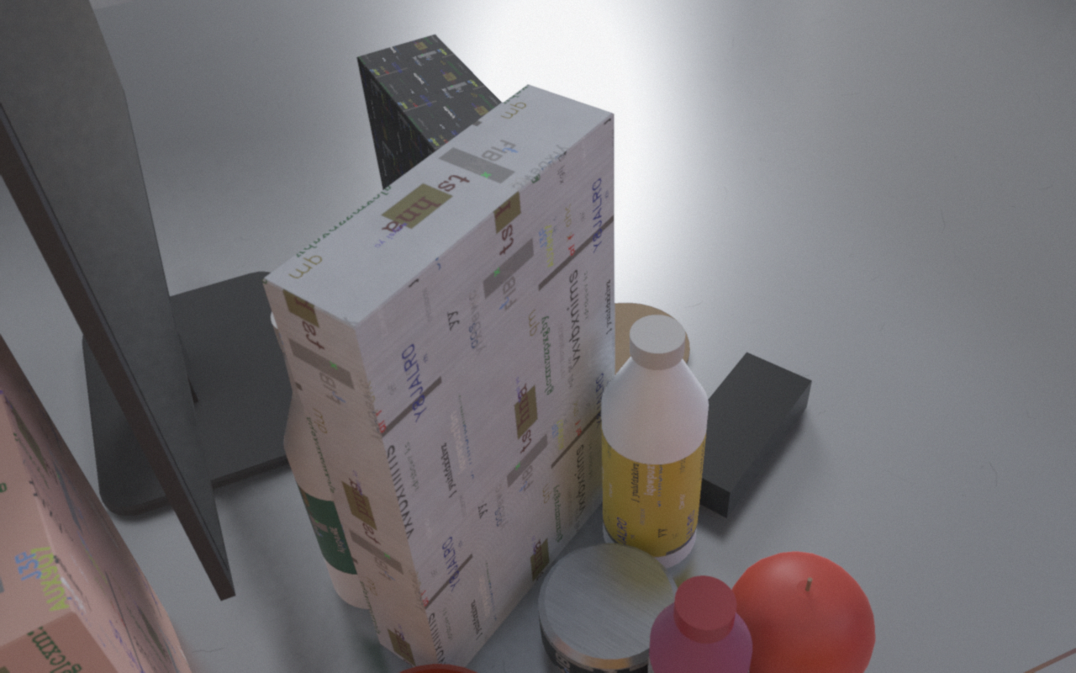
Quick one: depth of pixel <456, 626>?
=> Approx. 57.2 centimeters
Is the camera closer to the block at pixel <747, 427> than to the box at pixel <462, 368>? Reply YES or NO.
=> NO
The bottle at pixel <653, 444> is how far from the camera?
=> Approx. 56.0 centimeters
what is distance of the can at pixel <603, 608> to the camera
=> Approx. 59.1 centimeters
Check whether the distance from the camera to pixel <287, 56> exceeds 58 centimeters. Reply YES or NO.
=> YES
